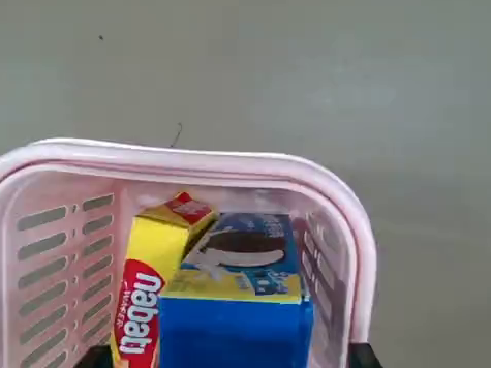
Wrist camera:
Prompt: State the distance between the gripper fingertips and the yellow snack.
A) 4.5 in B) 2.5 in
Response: A

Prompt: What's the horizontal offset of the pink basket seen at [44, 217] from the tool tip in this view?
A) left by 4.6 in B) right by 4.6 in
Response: A

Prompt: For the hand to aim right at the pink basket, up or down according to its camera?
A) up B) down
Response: A

